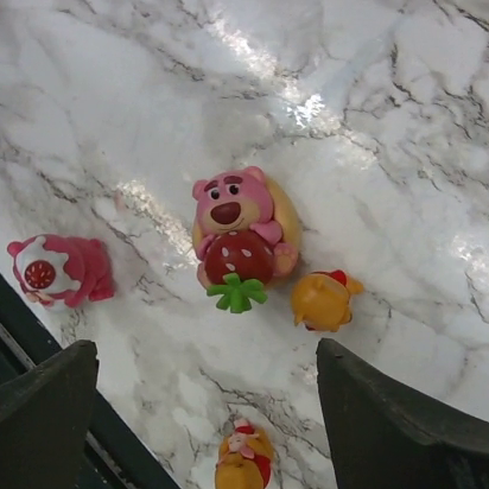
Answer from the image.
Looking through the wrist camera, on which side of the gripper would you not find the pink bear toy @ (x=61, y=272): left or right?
right

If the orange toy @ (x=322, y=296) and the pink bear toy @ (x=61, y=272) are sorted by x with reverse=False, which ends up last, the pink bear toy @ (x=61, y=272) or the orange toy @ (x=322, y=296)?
the orange toy

